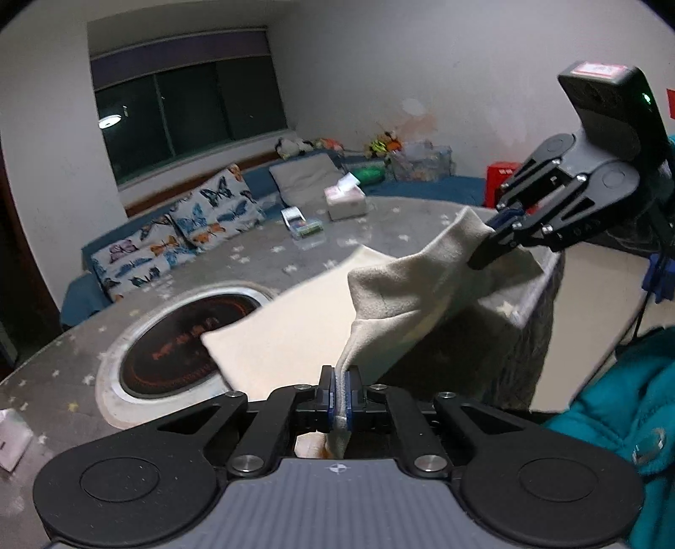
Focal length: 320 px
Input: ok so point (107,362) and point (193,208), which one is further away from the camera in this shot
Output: Point (193,208)
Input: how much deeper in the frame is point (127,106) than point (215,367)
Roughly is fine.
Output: 1639 mm
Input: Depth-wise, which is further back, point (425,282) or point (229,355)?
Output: Point (229,355)
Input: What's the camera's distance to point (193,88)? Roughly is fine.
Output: 2369 mm
